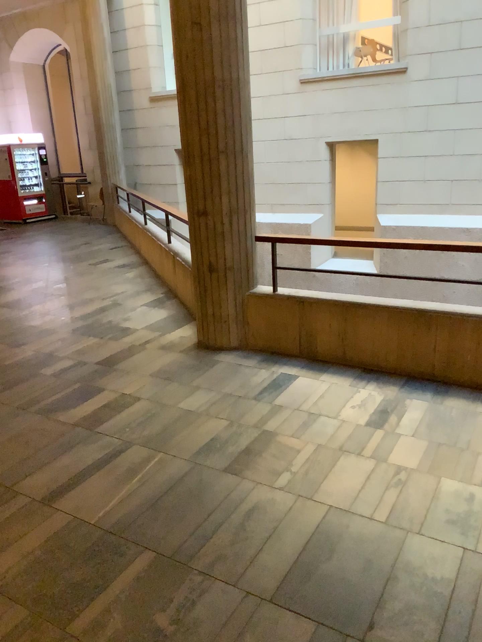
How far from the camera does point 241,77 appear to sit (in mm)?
3824

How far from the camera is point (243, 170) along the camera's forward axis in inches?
159

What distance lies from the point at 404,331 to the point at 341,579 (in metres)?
2.01

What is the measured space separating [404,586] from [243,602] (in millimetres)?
598

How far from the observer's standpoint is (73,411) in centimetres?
342

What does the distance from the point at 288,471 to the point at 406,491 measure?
573 mm

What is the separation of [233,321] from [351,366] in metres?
1.00

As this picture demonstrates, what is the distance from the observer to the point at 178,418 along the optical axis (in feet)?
10.8

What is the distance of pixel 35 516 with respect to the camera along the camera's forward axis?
2.45m

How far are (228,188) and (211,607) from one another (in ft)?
9.44

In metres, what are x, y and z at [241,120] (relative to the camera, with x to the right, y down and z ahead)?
(0.01, -1.43, 3.93)

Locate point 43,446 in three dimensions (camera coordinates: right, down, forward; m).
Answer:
(-1.12, 0.75, 3.03)

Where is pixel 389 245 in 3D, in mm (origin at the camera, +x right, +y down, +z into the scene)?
(999, -457, 3566)

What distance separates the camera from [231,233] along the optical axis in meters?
4.09

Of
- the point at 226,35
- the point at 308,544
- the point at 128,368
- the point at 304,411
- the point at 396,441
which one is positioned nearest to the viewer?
the point at 308,544

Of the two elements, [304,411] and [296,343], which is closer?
[304,411]

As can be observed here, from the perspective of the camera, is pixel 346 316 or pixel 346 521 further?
pixel 346 316

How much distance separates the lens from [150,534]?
231 centimetres

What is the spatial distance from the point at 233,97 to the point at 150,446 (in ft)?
8.16

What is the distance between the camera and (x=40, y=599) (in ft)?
6.56

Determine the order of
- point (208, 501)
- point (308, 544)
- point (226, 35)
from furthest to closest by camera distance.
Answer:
1. point (226, 35)
2. point (208, 501)
3. point (308, 544)

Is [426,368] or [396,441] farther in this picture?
[426,368]

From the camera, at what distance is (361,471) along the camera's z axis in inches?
104
